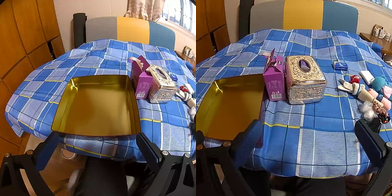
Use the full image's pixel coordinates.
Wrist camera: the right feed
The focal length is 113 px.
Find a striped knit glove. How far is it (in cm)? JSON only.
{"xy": [355, 86], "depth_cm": 42.8}
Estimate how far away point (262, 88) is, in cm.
43.8
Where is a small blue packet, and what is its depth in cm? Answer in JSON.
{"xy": [340, 66], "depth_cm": 56.5}
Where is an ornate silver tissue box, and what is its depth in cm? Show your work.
Location: (305, 79)
Edge pixels: (286, 81), (324, 76)
Size in pixels = √((324 − 286)² + (81 − 76)²) = 38 px
Real size ≈ 12.4 cm
Depth = focal length × real size ÷ size in pixels = 113 × 12.4 ÷ 38 = 36.9 cm
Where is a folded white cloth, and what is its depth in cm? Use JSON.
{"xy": [366, 75], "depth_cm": 53.8}
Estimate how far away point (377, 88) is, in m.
0.46
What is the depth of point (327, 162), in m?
0.25
